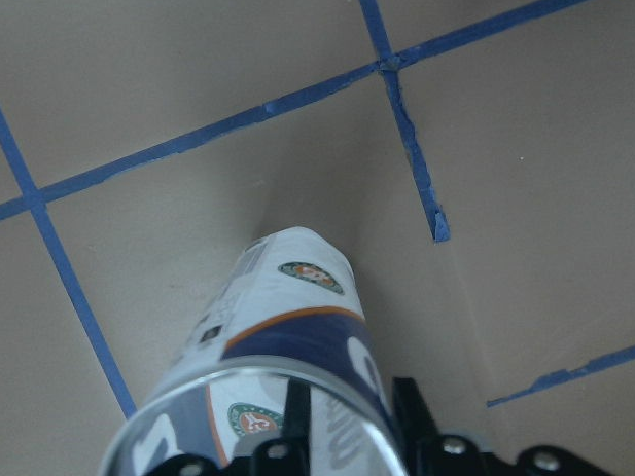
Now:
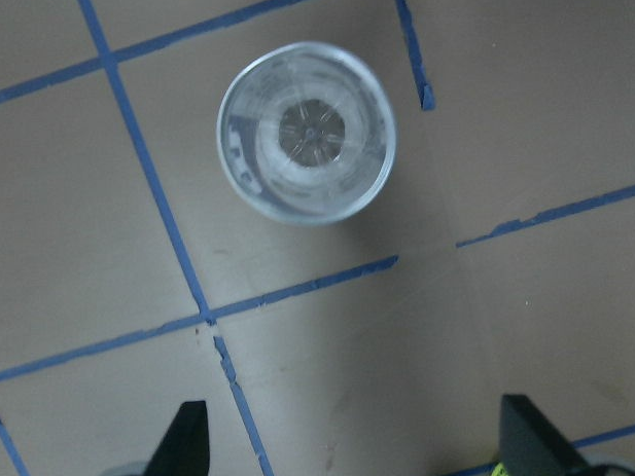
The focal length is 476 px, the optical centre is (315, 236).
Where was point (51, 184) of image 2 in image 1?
out of view
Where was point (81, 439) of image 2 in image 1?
out of view
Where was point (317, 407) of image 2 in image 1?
out of view
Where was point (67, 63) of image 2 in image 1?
out of view
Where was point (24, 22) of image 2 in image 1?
out of view
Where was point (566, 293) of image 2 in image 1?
out of view
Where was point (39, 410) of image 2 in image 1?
out of view
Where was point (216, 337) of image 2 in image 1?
out of view
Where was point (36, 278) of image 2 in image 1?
out of view
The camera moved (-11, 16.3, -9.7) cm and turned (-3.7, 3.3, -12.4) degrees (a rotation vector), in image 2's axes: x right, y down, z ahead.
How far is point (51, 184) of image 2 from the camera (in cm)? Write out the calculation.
In image 1: out of view, so can't triangulate
Depth ≈ 44.5 cm
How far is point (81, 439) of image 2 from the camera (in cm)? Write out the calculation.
In image 1: out of view, so can't triangulate
Depth ≈ 50.3 cm
